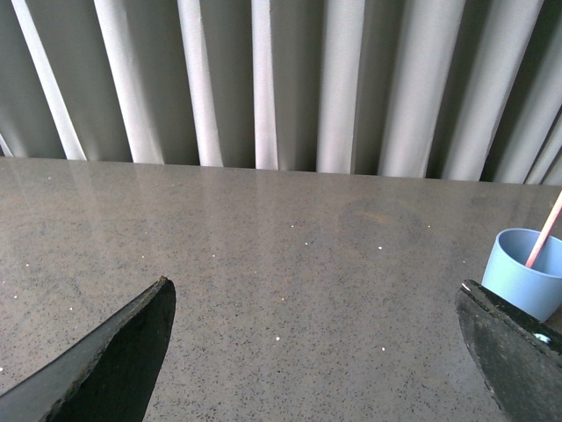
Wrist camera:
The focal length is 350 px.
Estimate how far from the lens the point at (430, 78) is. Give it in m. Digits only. 0.603
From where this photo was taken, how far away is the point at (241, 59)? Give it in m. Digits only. 0.651
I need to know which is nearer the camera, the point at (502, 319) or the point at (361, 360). point at (502, 319)
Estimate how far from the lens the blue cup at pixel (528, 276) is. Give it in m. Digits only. 0.328
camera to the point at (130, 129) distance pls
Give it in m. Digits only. 0.732
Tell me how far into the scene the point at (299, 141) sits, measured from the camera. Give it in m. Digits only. 0.725
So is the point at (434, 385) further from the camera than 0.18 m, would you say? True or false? True.
